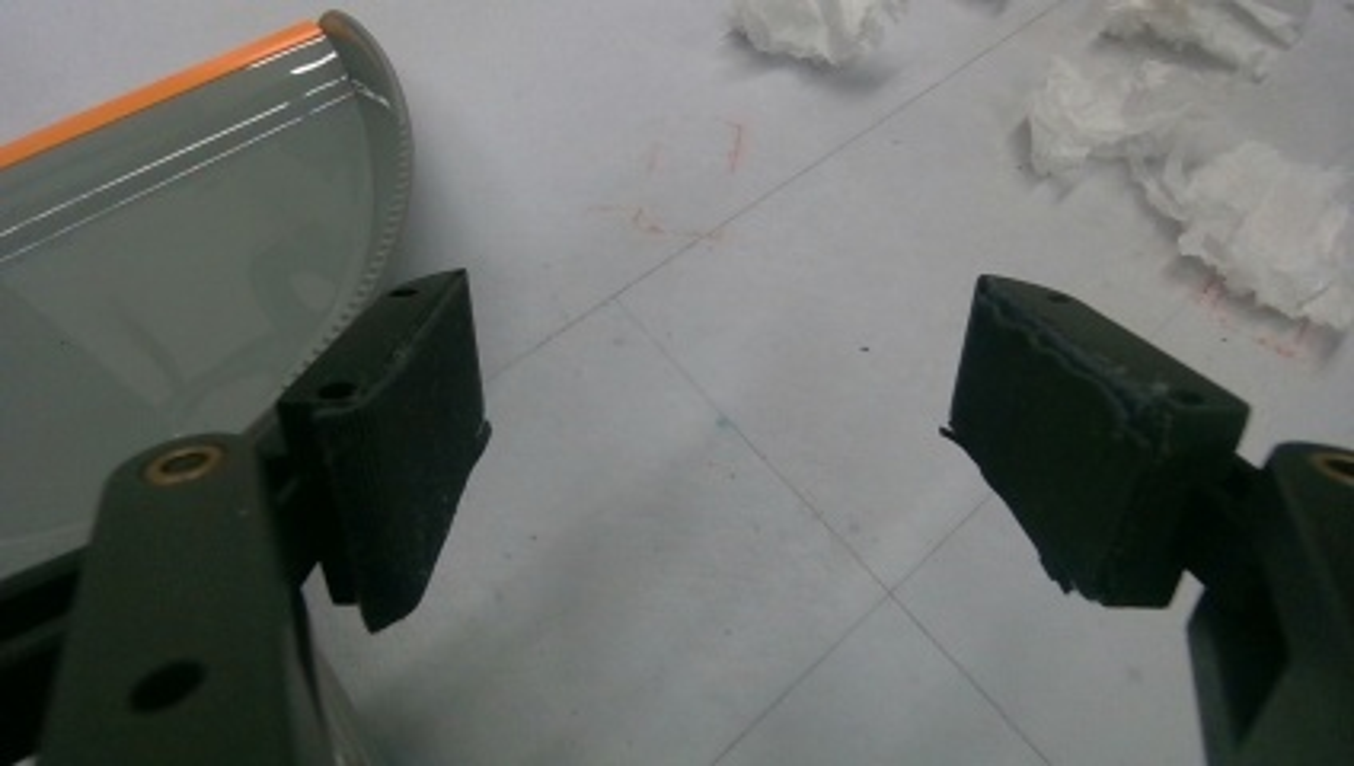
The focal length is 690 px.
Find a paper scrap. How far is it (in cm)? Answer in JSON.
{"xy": [819, 30], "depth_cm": 20.2}
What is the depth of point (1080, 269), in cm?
17.5
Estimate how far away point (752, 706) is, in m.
0.13
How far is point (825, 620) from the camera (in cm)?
13.5
